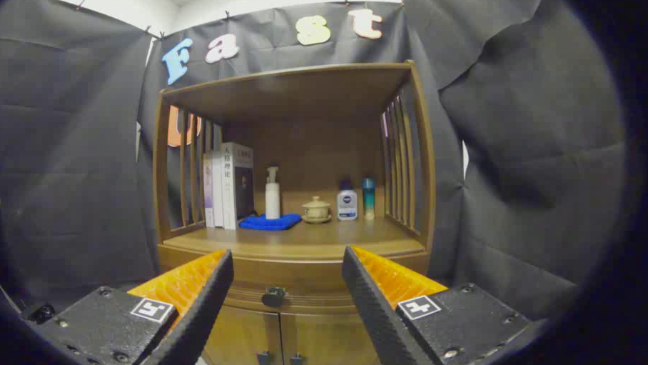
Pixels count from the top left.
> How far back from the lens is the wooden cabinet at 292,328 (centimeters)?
approximately 37.0 centimeters
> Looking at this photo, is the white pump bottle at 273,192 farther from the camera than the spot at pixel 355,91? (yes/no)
yes
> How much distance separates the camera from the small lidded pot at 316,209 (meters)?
approximately 0.654 meters
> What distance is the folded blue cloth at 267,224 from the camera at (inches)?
approximately 23.5 inches
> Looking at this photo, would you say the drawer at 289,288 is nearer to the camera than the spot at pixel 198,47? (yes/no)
yes
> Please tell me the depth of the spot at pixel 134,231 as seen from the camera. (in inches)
approximately 36.0 inches
